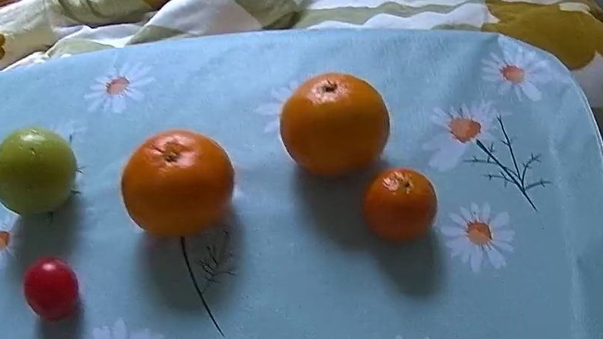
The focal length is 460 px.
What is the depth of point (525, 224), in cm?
23.0
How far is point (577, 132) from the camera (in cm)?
23.5
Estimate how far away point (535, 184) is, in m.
0.240
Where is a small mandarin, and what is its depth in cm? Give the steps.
Location: (400, 205)
Edges: (362, 205), (437, 205)
Size in pixels = 437 - 362 = 75 px
Actual size: about 3.7 cm
Distance = focal length * actual size / size in pixels = 460 * 3.7 / 75 = 22.7 cm
